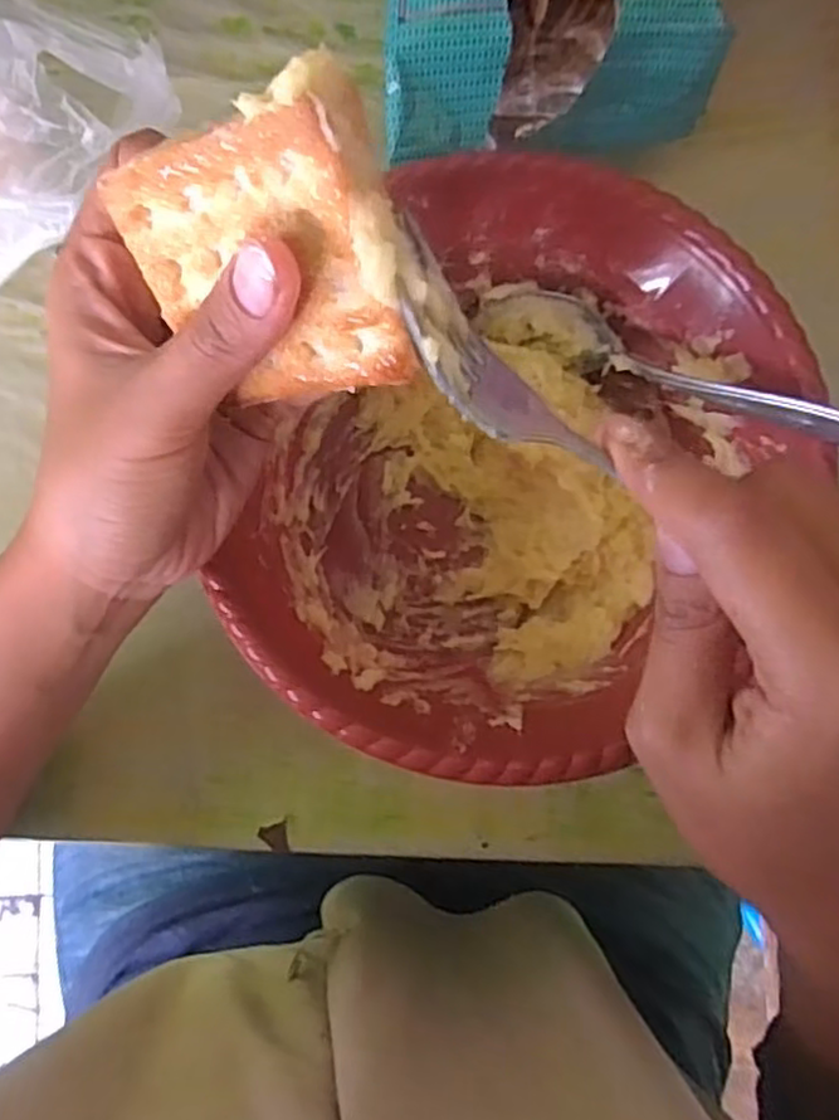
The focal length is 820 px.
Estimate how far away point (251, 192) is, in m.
0.18
